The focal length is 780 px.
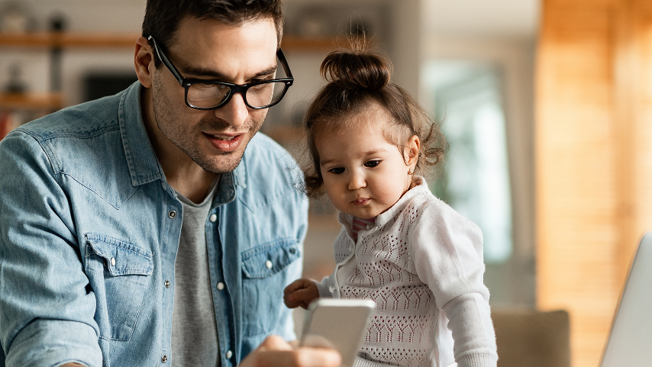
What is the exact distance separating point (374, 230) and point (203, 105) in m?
0.34

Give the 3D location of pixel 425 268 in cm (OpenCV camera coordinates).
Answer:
(14, 12, 111)

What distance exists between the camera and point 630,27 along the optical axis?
205 inches

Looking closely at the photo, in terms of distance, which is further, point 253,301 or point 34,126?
point 253,301

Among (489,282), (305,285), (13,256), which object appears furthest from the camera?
(489,282)

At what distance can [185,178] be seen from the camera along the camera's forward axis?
4.64 feet

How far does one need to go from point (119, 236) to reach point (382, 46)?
16.2ft

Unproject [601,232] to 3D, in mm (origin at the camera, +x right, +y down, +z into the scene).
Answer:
(1754, 312, 5114)

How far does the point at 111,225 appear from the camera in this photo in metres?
1.24

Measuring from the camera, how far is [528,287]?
196 inches

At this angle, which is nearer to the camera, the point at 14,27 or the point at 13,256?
the point at 13,256

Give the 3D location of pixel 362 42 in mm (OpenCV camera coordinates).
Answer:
(63, -249, 1387)

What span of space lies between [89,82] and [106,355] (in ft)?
15.2

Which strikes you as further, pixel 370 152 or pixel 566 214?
pixel 566 214

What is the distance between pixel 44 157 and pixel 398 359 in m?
0.62

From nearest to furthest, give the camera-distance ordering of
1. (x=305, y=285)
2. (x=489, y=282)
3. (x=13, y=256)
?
(x=13, y=256), (x=305, y=285), (x=489, y=282)

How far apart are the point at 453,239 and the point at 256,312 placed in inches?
20.2

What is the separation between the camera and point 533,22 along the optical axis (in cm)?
507

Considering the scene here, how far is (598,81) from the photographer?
517cm

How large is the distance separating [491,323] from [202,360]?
0.57 meters

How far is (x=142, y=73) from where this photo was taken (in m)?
1.38

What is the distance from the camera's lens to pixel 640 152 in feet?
17.0

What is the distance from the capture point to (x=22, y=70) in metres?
5.52
